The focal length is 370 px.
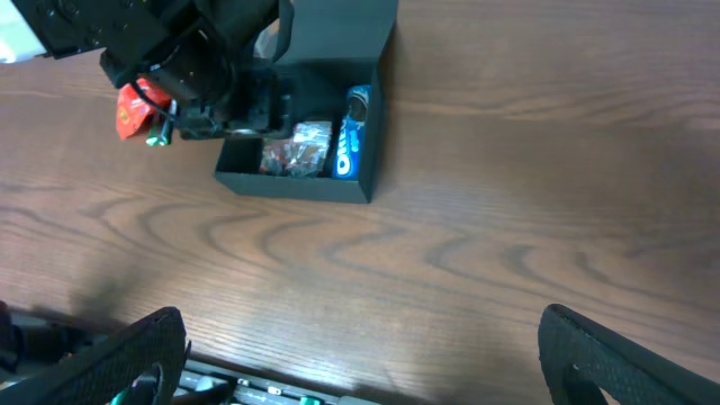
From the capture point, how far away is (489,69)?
548mm

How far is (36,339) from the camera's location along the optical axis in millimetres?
455

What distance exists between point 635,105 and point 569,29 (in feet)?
0.502

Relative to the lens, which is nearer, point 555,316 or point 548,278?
point 555,316

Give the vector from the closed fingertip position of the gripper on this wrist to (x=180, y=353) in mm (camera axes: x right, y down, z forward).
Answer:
(-46, 5, 0)

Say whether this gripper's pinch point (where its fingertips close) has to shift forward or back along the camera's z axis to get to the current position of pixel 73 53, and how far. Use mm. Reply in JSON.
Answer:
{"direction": "forward", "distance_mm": 126}

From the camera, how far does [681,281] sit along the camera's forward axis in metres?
0.401

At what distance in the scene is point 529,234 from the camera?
45.1 cm

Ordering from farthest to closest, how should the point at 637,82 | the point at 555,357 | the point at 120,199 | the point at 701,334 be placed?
the point at 120,199 → the point at 637,82 → the point at 701,334 → the point at 555,357

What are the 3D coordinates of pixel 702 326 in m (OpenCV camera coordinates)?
(0.365, 0.133, 0.383)

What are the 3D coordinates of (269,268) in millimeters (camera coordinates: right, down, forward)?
(-119, 92, 499)

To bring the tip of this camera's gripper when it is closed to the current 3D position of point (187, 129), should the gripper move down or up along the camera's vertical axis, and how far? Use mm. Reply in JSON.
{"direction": "up", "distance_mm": 106}

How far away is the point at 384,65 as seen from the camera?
1.926 feet

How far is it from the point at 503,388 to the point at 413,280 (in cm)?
15.1

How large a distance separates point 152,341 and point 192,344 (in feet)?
1.516

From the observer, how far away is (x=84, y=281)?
546 mm

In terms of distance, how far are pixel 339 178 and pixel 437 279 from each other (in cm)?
17.9

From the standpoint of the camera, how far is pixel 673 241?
0.416m

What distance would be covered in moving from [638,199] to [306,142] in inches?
17.06

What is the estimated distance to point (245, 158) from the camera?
55.1 centimetres

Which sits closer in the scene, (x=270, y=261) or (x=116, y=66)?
(x=116, y=66)

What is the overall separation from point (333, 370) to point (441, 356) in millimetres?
129

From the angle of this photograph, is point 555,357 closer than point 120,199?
Yes

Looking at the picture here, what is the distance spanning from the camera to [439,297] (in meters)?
0.444

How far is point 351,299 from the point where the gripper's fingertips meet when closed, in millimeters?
379

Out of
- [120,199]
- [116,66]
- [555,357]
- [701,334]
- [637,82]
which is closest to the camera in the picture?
[555,357]

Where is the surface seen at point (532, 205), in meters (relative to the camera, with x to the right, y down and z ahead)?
(0.224, 0.006, 0.462)
